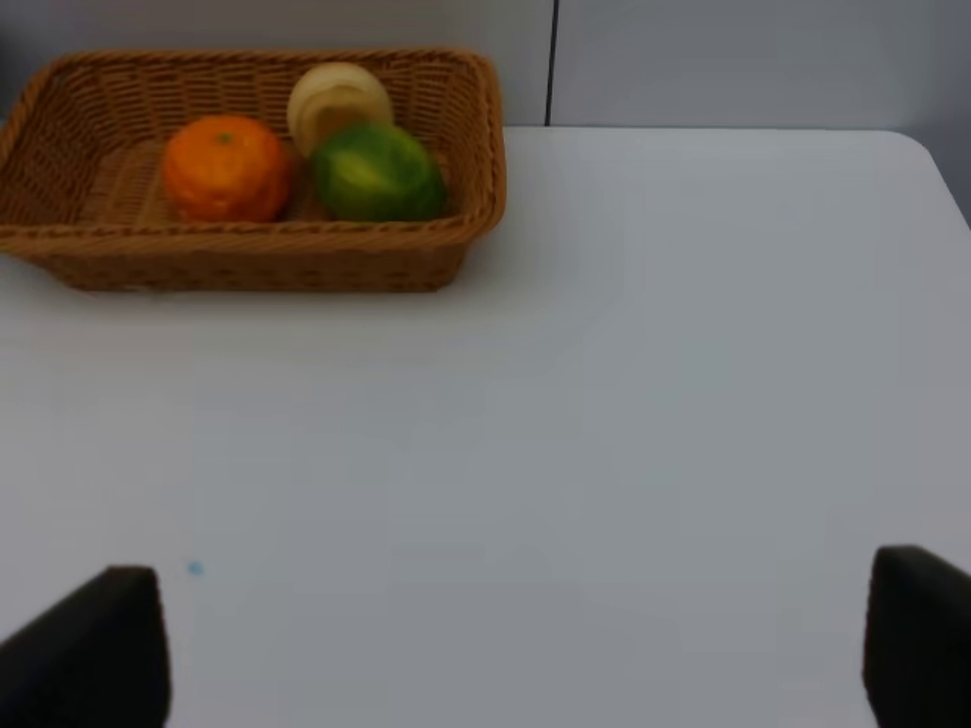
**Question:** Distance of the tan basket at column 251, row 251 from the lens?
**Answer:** It's 18.9 in away.

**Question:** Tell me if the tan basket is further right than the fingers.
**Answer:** no

